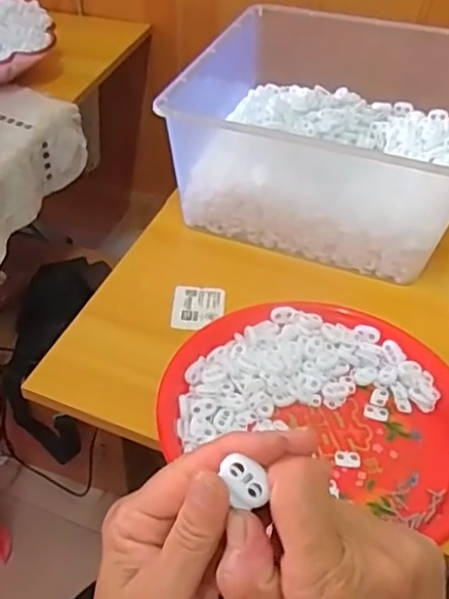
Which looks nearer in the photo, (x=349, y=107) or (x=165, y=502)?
(x=165, y=502)

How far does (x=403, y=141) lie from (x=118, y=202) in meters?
0.70

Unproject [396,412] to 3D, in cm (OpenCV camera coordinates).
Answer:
(13.7, 9.3, 52.1)

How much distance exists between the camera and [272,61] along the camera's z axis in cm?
78.2

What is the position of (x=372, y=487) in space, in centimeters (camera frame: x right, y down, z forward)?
(10.8, 14.0, 47.2)

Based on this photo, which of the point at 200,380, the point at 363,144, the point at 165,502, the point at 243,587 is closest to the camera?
the point at 243,587

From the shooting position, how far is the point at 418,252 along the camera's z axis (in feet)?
2.00

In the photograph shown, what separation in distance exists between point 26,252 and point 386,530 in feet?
3.33

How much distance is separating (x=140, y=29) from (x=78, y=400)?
0.74 meters

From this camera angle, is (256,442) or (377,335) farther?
(377,335)

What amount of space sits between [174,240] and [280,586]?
19.27 inches

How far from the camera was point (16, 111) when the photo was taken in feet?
2.77

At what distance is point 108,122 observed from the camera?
120.5cm

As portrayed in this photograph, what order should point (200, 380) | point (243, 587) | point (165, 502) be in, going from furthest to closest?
point (200, 380), point (165, 502), point (243, 587)

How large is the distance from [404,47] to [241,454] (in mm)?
637

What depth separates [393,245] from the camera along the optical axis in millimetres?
605

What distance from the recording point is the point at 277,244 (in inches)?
26.02

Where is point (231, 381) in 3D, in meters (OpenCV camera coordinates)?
(0.005, 0.068, 0.520)

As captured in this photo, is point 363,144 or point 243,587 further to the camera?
point 363,144

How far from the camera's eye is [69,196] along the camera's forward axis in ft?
4.04

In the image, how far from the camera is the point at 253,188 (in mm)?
621

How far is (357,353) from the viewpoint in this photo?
55.3cm

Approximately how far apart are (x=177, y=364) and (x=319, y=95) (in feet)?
1.40
